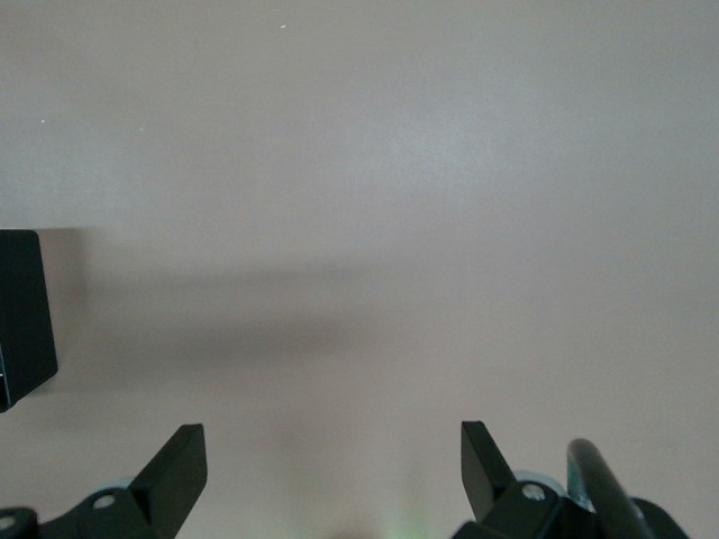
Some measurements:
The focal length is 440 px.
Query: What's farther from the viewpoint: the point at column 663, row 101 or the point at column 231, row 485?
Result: The point at column 231, row 485.
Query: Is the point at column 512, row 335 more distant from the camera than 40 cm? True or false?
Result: True.
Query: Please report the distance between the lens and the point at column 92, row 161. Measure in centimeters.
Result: 61.9 cm.
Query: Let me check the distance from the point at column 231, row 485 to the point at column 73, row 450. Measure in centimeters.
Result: 26.2 cm.
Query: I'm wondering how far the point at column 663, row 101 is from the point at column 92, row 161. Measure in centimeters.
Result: 79.8 cm.
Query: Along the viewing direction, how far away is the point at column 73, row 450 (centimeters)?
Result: 69.5 cm.
